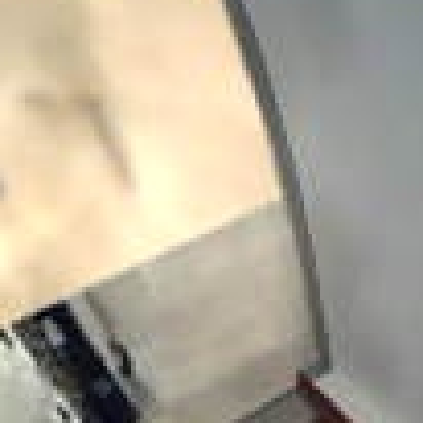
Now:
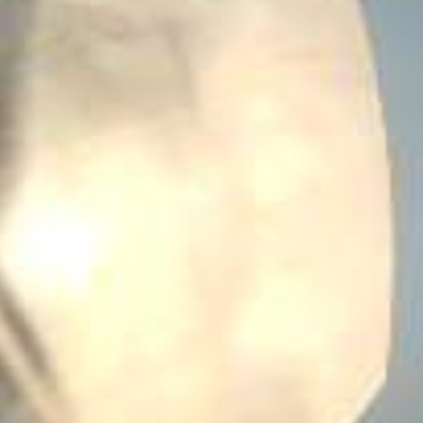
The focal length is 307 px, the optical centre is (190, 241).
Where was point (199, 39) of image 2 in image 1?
[90, 14]
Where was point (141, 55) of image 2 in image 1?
[70, 24]
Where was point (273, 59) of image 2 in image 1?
[125, 11]
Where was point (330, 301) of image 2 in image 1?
[176, 111]
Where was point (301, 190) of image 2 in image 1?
[144, 58]
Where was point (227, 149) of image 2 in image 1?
[103, 46]
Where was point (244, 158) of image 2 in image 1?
[110, 48]
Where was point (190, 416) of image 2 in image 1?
[94, 143]
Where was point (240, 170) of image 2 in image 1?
[109, 52]
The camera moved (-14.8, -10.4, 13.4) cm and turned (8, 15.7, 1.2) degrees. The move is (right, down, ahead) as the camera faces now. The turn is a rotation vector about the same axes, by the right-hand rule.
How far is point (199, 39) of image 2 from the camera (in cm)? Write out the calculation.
Same point in image 1: (90, 14)
Lens distortion: too large to triangulate
Estimated depth: about 7.4 cm
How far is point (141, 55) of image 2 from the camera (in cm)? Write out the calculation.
Same point in image 1: (70, 24)
Lens distortion: too large to triangulate
Estimated depth: about 6.7 cm
